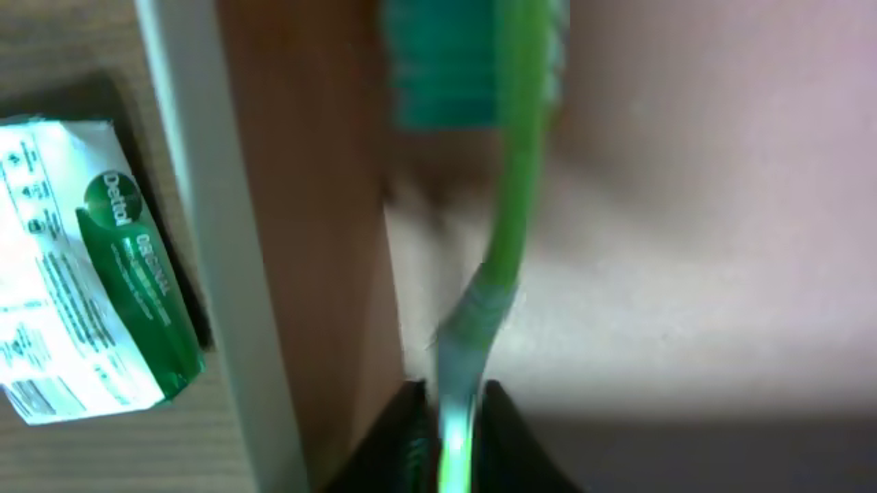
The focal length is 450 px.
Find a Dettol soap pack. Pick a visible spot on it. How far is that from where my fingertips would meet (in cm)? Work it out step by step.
Where the fingertips would meet: at (437, 404), depth ≈ 9.5 cm
Dettol soap pack: at (95, 267), depth ≈ 12.3 cm
Forward = object depth - fingertip depth = 12.3 - 9.5 = 2.8 cm
Right of the fingertips ≈ -9.6 cm
Down from the fingertips ≈ -2.8 cm
Distance = sqrt(forward^2 + right^2 + down^2) = sqrt(2.8^2 + (-9.6)^2 + (-2.8)^2) = 10.4 cm
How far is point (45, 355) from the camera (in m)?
0.12
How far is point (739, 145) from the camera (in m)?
0.13
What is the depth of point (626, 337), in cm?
14.4
